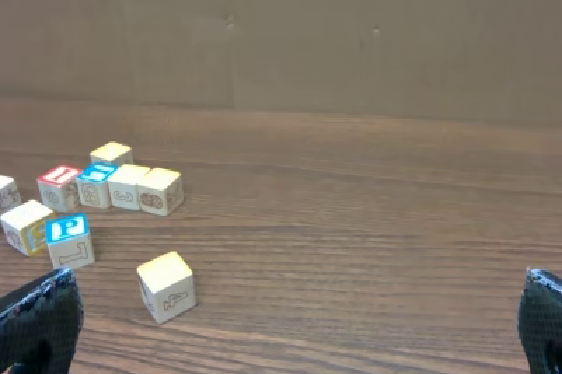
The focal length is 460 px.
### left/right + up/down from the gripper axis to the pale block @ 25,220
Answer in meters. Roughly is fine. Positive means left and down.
[0.22, 0.15]

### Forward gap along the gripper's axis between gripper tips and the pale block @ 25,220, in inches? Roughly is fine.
9

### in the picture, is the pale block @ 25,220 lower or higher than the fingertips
higher

